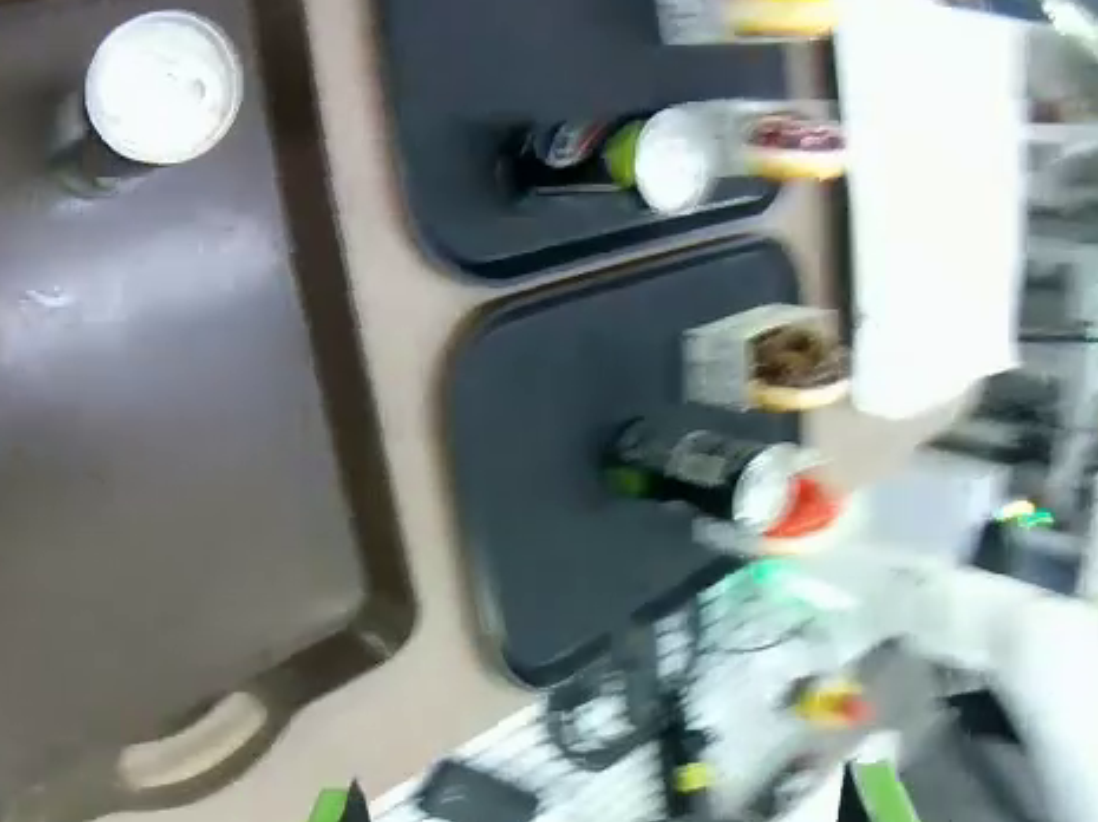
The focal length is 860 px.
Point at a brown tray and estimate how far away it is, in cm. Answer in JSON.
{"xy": [109, 530], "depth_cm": 35.9}
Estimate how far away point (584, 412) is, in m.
0.543
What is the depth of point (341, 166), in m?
0.387
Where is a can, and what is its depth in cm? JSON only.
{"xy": [728, 480], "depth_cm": 49.1}
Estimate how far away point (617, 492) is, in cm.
58.3
